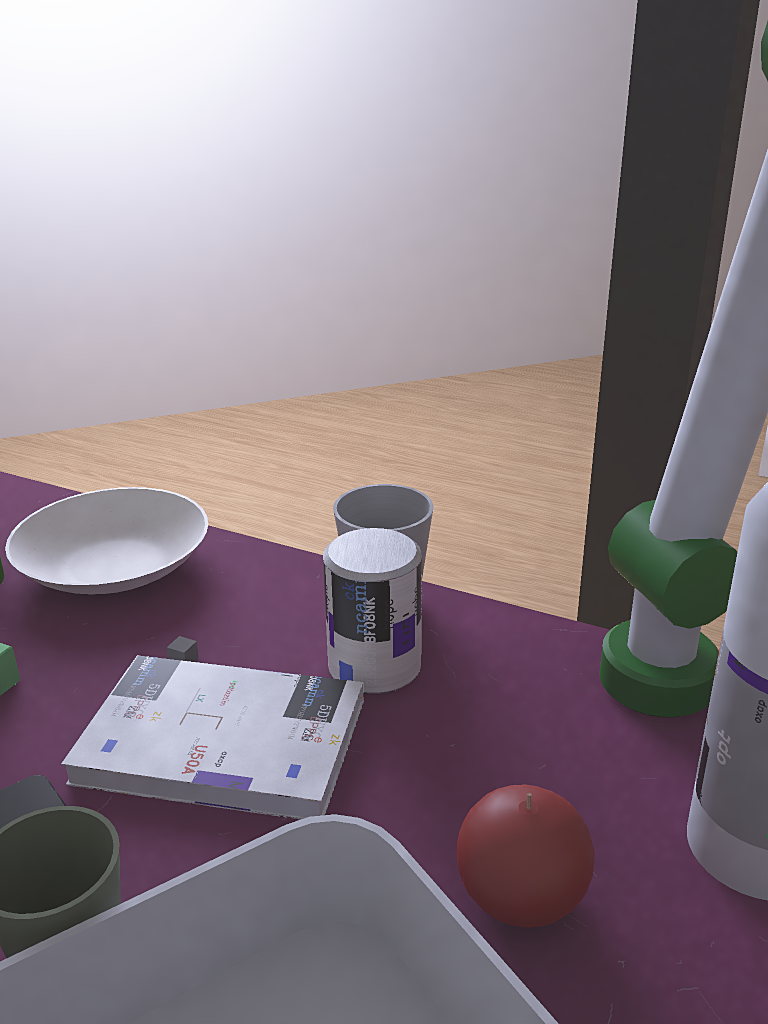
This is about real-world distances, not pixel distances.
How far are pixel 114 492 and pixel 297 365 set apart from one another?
2737mm

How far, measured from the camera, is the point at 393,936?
0.551 m

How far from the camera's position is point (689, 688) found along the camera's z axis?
714 millimetres

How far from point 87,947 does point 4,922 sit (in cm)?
4.2

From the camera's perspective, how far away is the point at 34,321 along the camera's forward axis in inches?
129.47

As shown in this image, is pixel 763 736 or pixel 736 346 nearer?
pixel 763 736

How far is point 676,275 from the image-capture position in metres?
1.704

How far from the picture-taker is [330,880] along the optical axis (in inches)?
21.86

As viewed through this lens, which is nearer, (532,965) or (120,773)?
(532,965)

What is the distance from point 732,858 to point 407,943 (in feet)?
0.663

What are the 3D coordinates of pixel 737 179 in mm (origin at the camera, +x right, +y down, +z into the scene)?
(1419, -1335, 3947)

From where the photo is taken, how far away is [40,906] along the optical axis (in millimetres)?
548

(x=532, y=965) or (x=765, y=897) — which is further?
(x=765, y=897)

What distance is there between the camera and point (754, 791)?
0.555m

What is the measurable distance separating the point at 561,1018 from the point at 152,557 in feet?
1.860

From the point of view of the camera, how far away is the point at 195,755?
673mm

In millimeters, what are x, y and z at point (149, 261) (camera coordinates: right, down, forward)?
(-793, -847, 3326)
